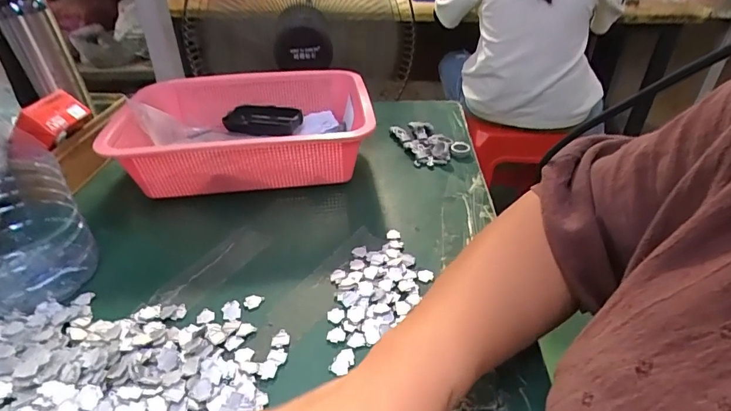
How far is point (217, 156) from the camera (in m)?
0.522
